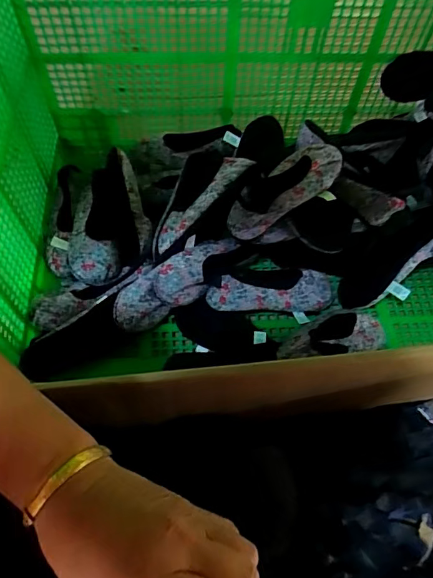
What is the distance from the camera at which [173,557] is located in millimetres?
218

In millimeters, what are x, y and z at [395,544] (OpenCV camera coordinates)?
(260, 370, 661)

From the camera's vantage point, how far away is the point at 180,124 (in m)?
0.907

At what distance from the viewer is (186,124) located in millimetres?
910

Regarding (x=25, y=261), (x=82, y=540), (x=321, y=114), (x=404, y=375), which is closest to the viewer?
(x=82, y=540)

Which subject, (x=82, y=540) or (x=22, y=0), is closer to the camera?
(x=82, y=540)

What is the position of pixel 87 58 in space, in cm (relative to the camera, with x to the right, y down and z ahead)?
(-22.2, -39.7, 77.5)

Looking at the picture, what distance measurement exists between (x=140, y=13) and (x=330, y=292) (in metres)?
0.565

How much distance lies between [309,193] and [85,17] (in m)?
0.450

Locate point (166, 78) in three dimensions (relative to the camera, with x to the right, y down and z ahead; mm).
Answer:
(-91, -383, 820)

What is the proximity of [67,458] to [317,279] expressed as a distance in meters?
0.625

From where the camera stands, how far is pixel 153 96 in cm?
85.5

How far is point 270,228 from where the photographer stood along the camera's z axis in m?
0.753

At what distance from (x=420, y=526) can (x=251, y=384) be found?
409mm

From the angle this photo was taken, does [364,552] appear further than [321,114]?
No

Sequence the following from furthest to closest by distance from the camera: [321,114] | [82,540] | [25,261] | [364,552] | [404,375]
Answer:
[321,114] > [25,261] > [364,552] > [404,375] > [82,540]

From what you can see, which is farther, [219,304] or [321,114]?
[321,114]

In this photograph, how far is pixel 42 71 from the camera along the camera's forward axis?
78.6 centimetres

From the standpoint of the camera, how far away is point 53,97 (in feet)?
2.755

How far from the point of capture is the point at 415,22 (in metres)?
0.781

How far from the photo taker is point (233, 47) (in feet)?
2.538

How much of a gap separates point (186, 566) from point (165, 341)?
0.575m

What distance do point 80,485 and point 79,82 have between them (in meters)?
0.769
